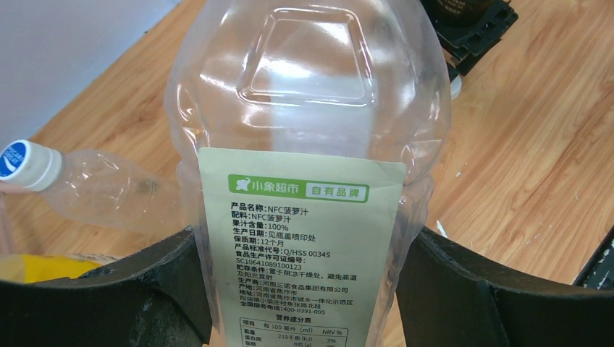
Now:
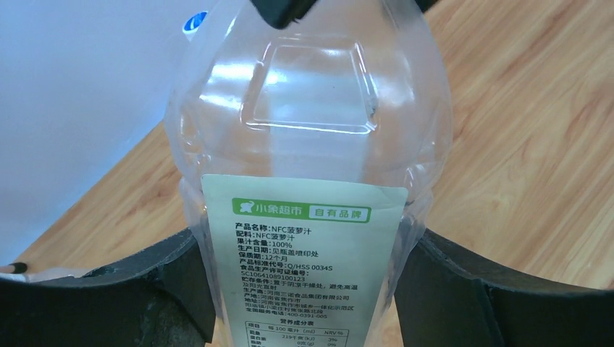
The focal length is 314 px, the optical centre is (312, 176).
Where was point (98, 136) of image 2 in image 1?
[59, 59]
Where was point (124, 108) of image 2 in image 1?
[89, 29]
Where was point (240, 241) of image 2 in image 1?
moved
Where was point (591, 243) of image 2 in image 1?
[544, 136]
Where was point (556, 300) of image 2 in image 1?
on the gripper
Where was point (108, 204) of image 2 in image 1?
[79, 133]
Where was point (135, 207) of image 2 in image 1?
[114, 133]
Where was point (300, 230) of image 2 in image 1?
moved
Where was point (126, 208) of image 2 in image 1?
[102, 135]
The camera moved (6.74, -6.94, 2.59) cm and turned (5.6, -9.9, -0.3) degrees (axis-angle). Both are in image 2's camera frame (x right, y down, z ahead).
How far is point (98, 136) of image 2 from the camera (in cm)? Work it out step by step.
In image 1: (59, 59)
Lens distortion: small
Without the rotation = (59, 59) rotated by (-5.6, 9.9, 0.3) degrees = (144, 102)
Disparity in x = 144 - 98 = 46 px
Pixels from centre = 144 - 312 = -168 px
Depth = (focal length * move right - pixels from centre * move ahead) / disparity = (314 * 6.74 - (-168) * 2.59) / 46 = (2116.36 - (-435.12)) / 46 = 2551.48 / 46 = 55.5 cm
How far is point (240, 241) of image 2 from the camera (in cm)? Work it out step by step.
In image 1: it moved, so can't triangulate
Depth ≈ 8.8 cm
